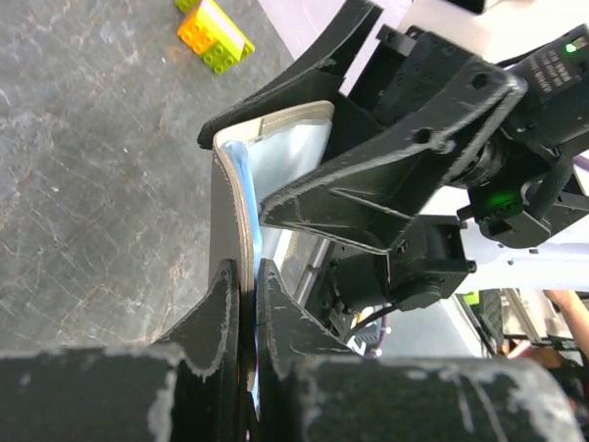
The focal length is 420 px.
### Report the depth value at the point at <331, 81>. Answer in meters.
0.240 meters

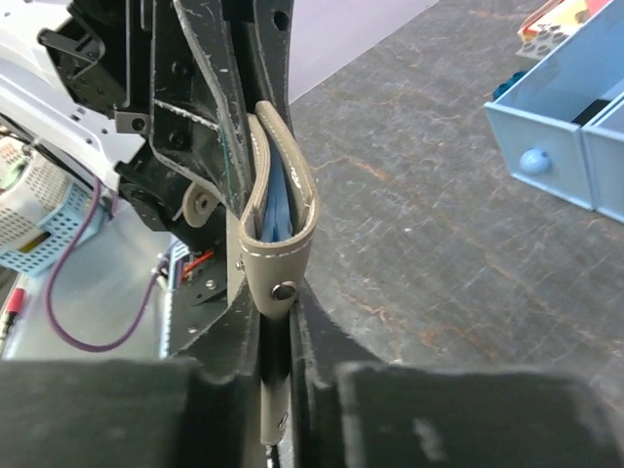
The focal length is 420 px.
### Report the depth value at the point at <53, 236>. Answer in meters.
0.737 meters

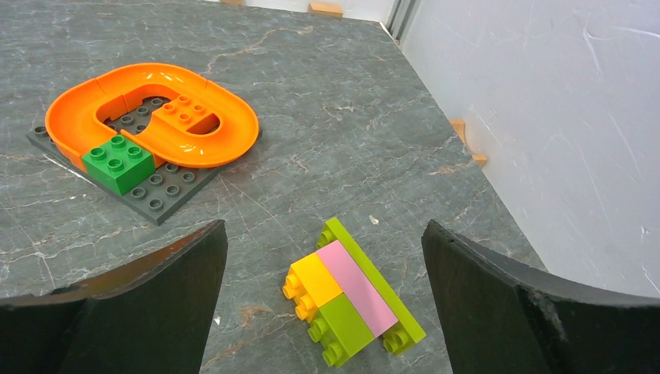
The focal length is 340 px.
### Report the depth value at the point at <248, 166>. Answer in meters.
0.293 meters

